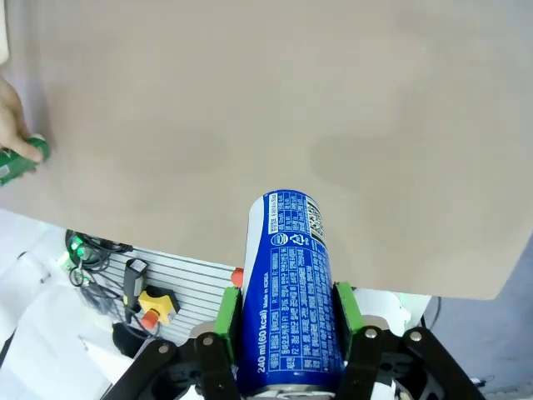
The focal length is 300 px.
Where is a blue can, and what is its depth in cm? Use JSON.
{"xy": [291, 356], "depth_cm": 10.4}
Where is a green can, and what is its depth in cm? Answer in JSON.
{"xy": [15, 166], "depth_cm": 34.6}
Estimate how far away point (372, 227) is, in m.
0.34
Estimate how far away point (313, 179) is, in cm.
32.9
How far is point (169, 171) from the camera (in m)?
0.37
